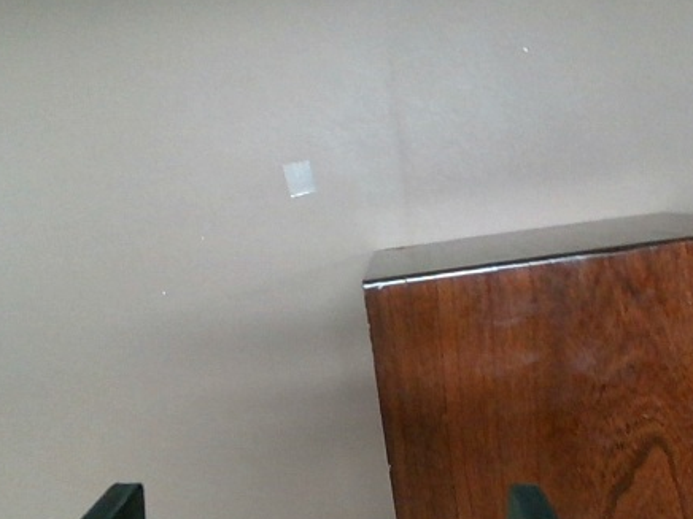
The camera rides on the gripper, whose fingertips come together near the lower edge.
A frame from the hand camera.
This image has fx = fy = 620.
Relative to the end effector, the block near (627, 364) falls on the right.
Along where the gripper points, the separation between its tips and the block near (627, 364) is 19 cm.
